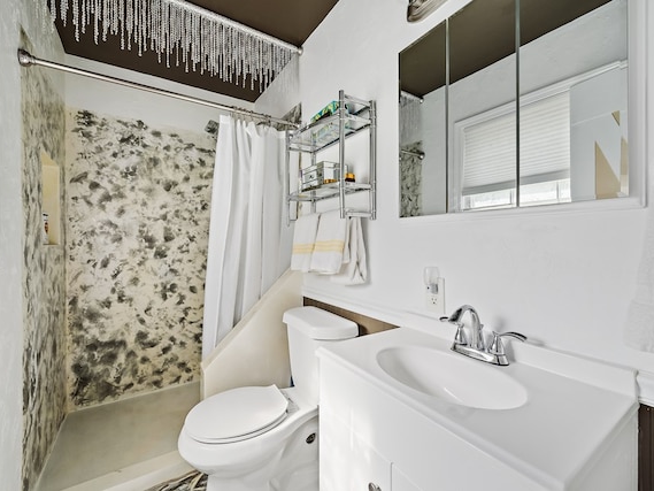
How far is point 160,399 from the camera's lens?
7.20 ft

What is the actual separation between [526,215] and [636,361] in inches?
16.1

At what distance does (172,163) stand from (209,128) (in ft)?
1.31

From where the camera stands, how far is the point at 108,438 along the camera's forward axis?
1.77 meters

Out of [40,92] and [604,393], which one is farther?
[40,92]

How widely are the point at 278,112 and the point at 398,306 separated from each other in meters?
1.79

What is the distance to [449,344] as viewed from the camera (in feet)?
3.43

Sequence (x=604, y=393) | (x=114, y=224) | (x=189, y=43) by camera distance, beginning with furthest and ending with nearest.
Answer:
(x=114, y=224)
(x=189, y=43)
(x=604, y=393)

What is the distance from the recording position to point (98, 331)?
2.07 meters

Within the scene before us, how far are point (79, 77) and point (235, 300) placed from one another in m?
1.83

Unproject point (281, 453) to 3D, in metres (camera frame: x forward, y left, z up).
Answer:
(1.24, 0.19, -0.85)

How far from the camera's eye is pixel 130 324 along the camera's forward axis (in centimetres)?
219

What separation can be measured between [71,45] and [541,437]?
290 cm

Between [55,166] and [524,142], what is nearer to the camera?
[524,142]

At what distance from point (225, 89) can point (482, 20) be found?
2022 millimetres

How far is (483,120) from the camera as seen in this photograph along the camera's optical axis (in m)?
1.02

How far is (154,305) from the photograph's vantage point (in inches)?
89.5

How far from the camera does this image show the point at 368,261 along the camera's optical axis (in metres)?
1.45

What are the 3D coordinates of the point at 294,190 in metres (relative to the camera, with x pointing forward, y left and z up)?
(2.12, 0.23, 0.38)

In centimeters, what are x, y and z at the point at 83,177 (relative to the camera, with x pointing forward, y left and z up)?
(201, 165, 46)

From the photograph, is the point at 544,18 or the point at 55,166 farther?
the point at 55,166

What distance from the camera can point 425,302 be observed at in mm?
1161

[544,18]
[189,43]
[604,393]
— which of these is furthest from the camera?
[189,43]
